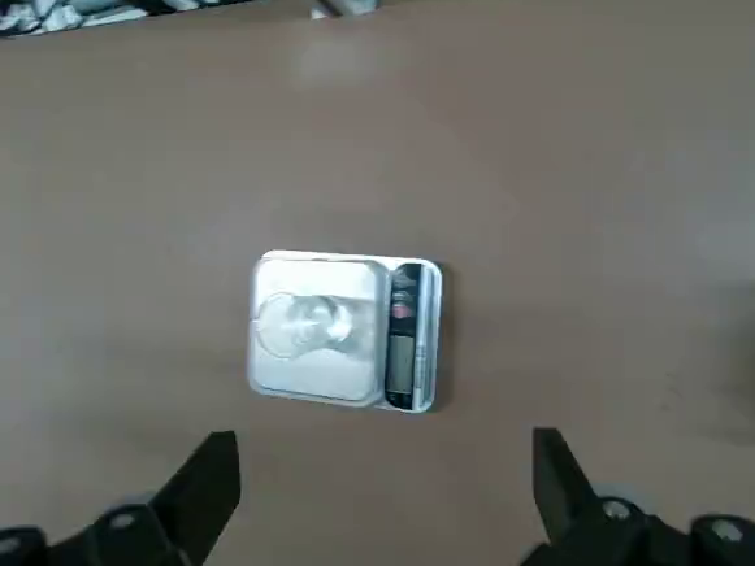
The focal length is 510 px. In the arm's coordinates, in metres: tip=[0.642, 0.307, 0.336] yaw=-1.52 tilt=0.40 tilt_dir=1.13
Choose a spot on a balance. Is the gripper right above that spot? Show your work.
Balance: at (407, 339)
Where the gripper would land: (536, 338)
Gap right in the picture ≈ -0.118 m
Gap up in the picture ≈ -0.002 m
Picture right, in the arm's axes = (cos(yaw), sin(yaw)) = (cos(-1.52), sin(-1.52)) = (0.051, -0.999)
Picture up, in the arm's axes = (-sin(yaw), cos(yaw)) = (0.999, 0.051)
Move = gap right × picture right + gap up × picture up = -0.118 × (0.051, -0.999) + (-0.002) × (0.999, 0.051) = (-0.008, 0.118) m
New position = tip + move = (0.642, 0.307) + (-0.008, 0.118) = (0.634, 0.425) m
Distance to move = √((-0.008)² + 0.118²) = 0.118 m
Lined up (within 0.02 m)? 0.118 ≥ 0.02, so no
